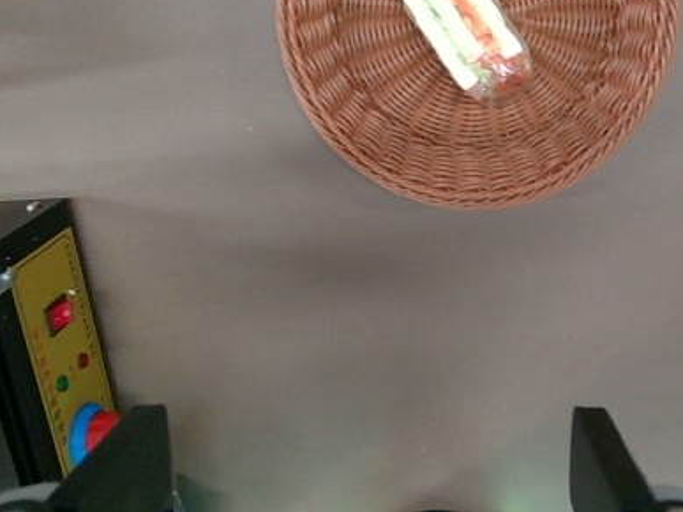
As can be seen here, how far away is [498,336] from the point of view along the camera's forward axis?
638 millimetres

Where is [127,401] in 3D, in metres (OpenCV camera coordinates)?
(-0.207, 0.141, 0.717)

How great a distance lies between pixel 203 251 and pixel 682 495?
536 mm

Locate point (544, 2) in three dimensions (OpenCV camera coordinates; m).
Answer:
(0.157, -0.196, 0.501)

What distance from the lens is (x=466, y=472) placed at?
0.703 meters

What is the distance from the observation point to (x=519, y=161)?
1.765ft

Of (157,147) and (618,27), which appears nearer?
(618,27)

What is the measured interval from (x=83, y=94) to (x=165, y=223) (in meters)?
0.129

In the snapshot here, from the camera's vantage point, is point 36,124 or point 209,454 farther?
point 209,454

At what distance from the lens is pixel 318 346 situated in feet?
2.186

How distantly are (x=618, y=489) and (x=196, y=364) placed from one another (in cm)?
60.9

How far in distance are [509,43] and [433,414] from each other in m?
0.392

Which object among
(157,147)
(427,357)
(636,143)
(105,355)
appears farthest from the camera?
(105,355)

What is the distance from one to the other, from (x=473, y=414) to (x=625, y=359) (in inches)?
6.13

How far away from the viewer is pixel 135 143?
0.610 meters

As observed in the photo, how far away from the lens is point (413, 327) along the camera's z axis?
2.119 ft

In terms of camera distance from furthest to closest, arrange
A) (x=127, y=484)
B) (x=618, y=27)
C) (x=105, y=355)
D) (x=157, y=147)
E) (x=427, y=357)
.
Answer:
(x=105, y=355) → (x=427, y=357) → (x=157, y=147) → (x=618, y=27) → (x=127, y=484)

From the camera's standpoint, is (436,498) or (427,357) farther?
(436,498)

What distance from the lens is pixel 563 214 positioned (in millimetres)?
583

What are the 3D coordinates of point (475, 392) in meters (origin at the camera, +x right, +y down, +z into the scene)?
(0.131, 0.132, 0.666)

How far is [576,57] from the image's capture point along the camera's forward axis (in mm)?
516

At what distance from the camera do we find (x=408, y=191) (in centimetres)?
53.4

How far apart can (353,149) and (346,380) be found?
251 mm
